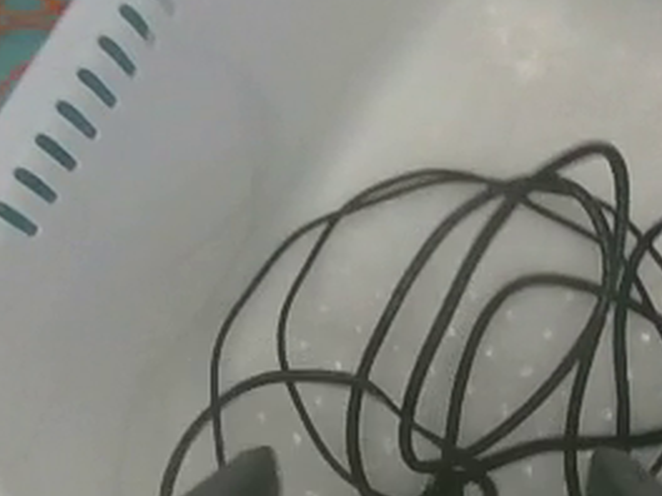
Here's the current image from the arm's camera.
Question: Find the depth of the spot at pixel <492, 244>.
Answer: 415mm.

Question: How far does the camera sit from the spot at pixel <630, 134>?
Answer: 420mm.

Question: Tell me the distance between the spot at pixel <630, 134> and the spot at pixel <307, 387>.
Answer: 176mm.

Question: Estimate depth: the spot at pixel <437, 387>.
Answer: 398mm.

